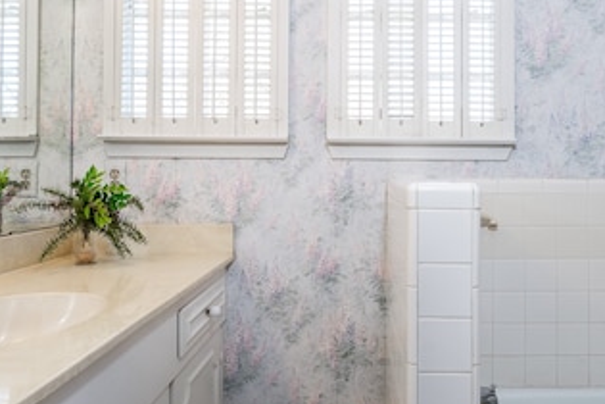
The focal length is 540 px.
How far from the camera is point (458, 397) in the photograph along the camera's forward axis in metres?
1.12

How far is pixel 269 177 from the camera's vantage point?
2.08 metres

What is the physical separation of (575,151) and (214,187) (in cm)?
138

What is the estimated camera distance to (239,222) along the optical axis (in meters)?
2.10

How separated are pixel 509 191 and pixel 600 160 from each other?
378 millimetres

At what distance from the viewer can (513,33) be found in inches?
75.4

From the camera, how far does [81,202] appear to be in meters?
1.89

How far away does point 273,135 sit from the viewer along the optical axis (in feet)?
6.66

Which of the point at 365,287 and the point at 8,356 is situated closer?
the point at 8,356

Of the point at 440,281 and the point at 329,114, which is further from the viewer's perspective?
the point at 329,114

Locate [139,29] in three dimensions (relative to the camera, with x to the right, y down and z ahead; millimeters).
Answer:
(-603, -654, 2075)

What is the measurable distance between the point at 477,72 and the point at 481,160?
334 mm

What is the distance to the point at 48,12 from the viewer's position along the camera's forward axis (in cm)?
197

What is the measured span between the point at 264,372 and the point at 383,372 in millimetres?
450

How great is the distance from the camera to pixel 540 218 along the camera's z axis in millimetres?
1916

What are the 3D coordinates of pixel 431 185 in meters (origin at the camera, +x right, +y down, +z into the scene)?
(0.27, -0.04, 1.10)

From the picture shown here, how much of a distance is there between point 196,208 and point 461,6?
1.26 m

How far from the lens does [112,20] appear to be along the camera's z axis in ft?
6.81

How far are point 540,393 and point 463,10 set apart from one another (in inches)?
55.9

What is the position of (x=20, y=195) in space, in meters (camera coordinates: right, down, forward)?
(-0.90, -0.03, 1.87)

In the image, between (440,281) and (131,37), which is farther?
(131,37)
